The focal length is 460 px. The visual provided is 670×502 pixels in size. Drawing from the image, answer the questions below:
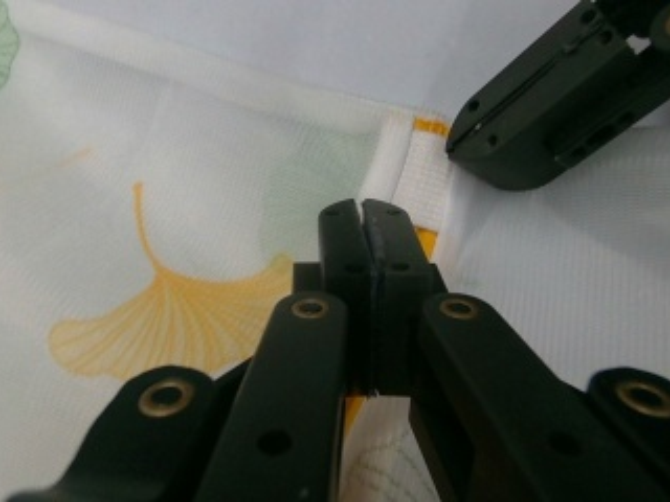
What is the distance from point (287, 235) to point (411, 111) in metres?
0.046

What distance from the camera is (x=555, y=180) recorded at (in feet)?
0.370

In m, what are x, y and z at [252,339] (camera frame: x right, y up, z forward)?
(-0.019, -0.020, 0.103)

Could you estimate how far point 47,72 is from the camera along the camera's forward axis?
5.23 inches

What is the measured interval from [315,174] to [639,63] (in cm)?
7.1

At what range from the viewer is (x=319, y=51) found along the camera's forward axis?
0.132 meters

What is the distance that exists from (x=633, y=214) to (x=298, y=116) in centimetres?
8.7

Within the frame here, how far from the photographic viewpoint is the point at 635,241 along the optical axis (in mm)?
107

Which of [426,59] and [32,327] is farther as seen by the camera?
[426,59]

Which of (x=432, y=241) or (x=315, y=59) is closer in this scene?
(x=432, y=241)

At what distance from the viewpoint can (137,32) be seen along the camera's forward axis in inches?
5.39

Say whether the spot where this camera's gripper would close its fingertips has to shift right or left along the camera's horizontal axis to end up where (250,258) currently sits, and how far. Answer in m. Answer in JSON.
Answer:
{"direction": "left", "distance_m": 0.024}

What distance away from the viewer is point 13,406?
0.331 ft

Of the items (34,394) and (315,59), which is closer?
(34,394)

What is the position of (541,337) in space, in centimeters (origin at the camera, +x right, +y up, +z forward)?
(4.5, -1.9, 10.0)

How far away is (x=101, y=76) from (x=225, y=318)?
0.084 m

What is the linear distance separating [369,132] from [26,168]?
0.307ft

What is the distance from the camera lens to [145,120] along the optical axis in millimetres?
125

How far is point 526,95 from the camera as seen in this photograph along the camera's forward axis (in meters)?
0.093

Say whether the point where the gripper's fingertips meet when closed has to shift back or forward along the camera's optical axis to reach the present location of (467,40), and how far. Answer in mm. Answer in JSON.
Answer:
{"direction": "forward", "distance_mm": 24}

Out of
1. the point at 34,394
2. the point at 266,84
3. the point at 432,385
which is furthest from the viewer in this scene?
the point at 266,84

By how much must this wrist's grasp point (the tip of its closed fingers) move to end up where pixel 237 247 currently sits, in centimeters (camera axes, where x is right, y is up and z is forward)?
(-2.7, -0.4, 0.3)

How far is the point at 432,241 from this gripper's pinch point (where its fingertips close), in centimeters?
2.0

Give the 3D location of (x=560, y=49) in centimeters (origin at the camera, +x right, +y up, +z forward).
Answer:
(4.3, 3.9, 8.8)

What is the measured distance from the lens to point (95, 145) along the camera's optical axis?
0.123 m

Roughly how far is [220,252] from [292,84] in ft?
0.172

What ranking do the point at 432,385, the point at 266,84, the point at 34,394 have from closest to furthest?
the point at 432,385 < the point at 34,394 < the point at 266,84
